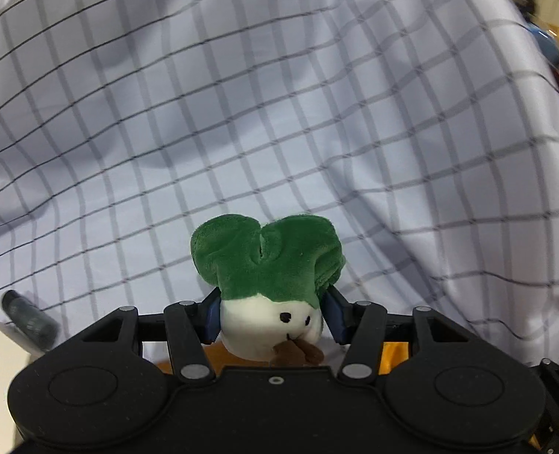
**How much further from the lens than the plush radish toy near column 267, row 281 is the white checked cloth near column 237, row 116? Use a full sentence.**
Along the optical axis, the white checked cloth near column 237, row 116 is offset behind the plush radish toy near column 267, row 281 by 152mm.

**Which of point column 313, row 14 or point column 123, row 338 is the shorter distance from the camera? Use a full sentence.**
Checking point column 313, row 14 against point column 123, row 338, the one with less depth is point column 123, row 338.

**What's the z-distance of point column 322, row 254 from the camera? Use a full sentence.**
From the lens, point column 322, row 254 is about 124mm away.

